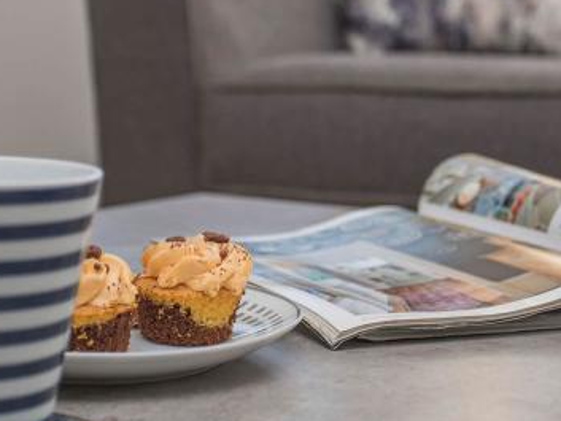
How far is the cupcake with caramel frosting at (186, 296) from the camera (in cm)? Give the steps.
Endpoints: (134, 283), (249, 283)
Physical span: about 5.8 cm
Span in the image = 249 - 134 = 115 px
Focal length: about 1330 px
Depth = focal length * physical span / span in the image = 1330 * 5.8 / 115 = 67.1 cm
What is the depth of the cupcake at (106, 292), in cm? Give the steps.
Endpoints: (100, 247), (80, 352)
Physical span: about 5.0 cm
Span in the image = sqrt((100 - 80)^2 + (352 - 247)^2) = 107 px
Depth = focal length * physical span / span in the image = 1330 * 5.0 / 107 = 62.1 cm
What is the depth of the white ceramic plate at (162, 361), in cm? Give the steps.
Endpoints: (66, 382), (292, 302)
Physical span: about 11.0 cm
Span in the image = sqrt((292 - 66)^2 + (382 - 302)^2) = 240 px
Depth = focal length * physical span / span in the image = 1330 * 11.0 / 240 = 61.0 cm
